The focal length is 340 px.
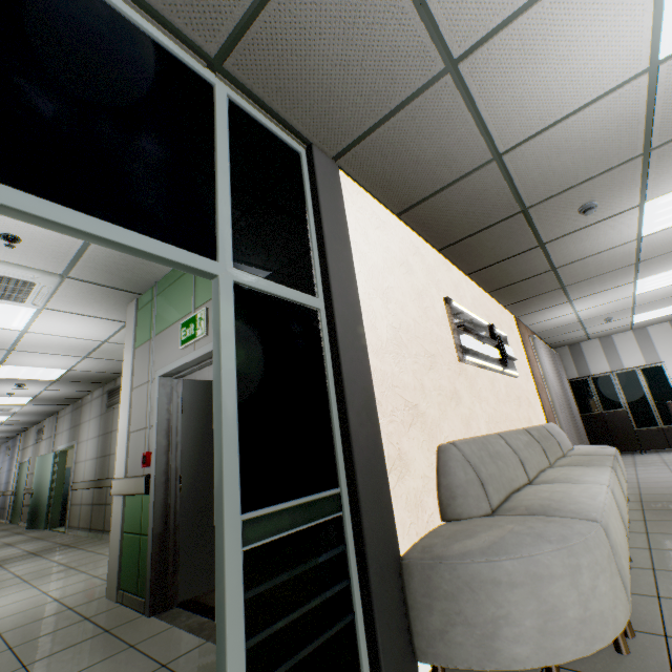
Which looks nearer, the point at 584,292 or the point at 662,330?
the point at 584,292

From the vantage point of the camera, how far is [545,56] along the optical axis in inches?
81.9

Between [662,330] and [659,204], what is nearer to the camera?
[659,204]

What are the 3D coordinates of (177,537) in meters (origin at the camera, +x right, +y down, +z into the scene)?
(-1.51, 1.92, 3.21)

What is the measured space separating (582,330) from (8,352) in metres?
12.4

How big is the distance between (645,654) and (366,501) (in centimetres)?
157

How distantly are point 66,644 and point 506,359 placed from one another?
5394 mm

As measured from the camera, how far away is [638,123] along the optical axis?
105 inches

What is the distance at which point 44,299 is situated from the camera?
157 inches

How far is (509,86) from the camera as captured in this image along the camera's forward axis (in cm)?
224

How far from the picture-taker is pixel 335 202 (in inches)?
97.1

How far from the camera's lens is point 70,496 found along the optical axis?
332 inches

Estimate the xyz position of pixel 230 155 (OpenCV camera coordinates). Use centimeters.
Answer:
(-60, -102, 190)

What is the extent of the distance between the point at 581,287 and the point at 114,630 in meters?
7.62

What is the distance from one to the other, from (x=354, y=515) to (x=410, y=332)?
1.57m

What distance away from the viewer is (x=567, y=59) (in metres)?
2.12

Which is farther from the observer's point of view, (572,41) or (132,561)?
(132,561)

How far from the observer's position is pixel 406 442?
2.29 m

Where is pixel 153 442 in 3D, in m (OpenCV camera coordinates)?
(-1.81, 1.06, 3.34)

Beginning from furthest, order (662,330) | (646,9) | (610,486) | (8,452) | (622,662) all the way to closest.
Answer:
1. (8,452)
2. (662,330)
3. (610,486)
4. (646,9)
5. (622,662)

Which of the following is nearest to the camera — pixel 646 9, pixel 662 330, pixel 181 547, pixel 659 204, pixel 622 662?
pixel 622 662

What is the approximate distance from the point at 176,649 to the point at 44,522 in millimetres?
10237

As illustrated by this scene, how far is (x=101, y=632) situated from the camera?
8.85 feet
